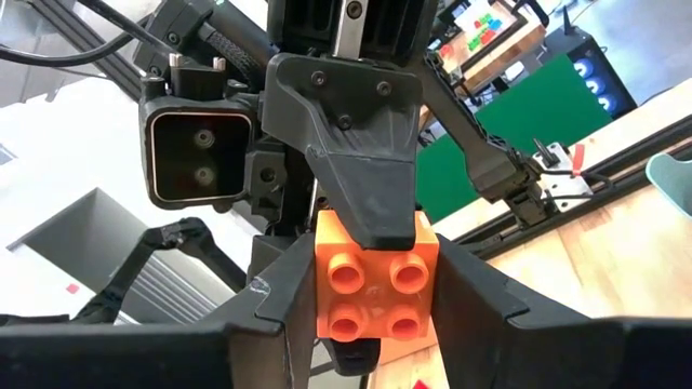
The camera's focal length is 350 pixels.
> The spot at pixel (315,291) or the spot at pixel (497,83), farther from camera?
The spot at pixel (497,83) is more distant.
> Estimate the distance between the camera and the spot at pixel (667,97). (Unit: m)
Approximately 0.566 m.
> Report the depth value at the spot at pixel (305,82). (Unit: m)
The spot at pixel (305,82) sits about 0.123 m away.
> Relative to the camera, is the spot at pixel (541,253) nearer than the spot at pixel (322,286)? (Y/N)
N
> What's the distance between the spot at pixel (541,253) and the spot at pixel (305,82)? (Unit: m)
Around 0.538 m, point to point.
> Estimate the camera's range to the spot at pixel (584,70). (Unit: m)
Maybe 1.827 m.
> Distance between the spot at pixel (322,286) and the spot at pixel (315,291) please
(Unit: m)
Around 0.003 m, point to point.
